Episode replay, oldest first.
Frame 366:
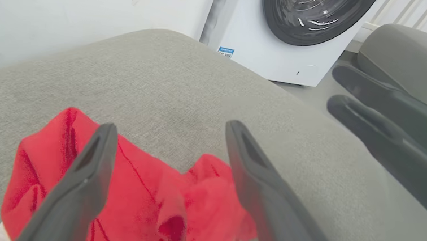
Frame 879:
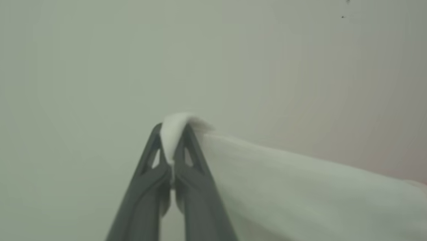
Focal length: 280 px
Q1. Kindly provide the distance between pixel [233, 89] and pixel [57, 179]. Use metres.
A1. 0.176

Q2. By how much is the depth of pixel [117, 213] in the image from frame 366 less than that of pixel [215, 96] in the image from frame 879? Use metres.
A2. 0.081

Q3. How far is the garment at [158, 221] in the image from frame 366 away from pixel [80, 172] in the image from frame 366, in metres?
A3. 0.104

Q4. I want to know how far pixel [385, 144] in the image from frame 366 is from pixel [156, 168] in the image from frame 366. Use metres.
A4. 0.144

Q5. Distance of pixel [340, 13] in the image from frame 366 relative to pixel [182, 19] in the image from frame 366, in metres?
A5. 0.653

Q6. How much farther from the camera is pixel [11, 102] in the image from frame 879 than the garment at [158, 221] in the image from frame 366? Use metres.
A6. 0.050

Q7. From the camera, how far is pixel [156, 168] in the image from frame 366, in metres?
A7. 0.208

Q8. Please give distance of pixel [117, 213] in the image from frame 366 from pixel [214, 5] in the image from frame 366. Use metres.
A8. 1.112

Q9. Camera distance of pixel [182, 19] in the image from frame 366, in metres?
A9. 0.975

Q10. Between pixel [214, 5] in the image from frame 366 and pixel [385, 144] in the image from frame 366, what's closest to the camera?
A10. pixel [385, 144] in the image from frame 366

